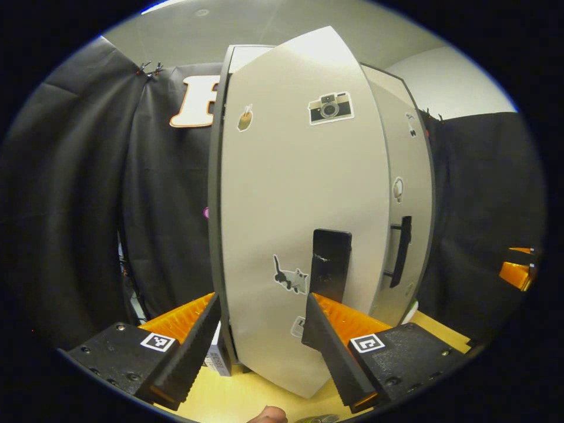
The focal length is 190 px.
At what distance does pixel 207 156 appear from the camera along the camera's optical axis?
2.114ft

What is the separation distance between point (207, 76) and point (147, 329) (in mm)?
948

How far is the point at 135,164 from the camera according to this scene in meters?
0.540

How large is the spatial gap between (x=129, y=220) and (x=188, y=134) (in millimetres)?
445

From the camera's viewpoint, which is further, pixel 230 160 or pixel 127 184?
pixel 127 184

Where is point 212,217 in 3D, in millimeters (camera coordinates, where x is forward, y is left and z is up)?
(296, 114, -11)

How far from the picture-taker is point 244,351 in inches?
11.66

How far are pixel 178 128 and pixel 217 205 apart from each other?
563 mm

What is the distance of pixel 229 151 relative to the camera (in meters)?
0.276

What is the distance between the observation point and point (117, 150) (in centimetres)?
44.2

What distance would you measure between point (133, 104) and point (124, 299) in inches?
35.68

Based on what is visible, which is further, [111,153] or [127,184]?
[127,184]

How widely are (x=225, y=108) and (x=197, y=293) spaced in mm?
789

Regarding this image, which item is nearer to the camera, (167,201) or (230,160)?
(230,160)

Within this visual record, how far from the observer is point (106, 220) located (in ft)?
1.347

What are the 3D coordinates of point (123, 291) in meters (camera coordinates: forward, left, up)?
(0.452, 0.588, -0.342)

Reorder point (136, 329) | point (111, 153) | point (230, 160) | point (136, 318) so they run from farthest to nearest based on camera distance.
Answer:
point (136, 318) → point (111, 153) → point (230, 160) → point (136, 329)

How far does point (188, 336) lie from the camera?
0.066 meters

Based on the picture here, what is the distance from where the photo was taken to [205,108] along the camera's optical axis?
59.4cm

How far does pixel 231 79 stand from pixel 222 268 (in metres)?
0.419

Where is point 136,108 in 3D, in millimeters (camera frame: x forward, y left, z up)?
(500, 605, 514)

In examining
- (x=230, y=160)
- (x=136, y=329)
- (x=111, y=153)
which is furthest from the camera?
(x=111, y=153)

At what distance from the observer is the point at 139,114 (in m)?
0.521
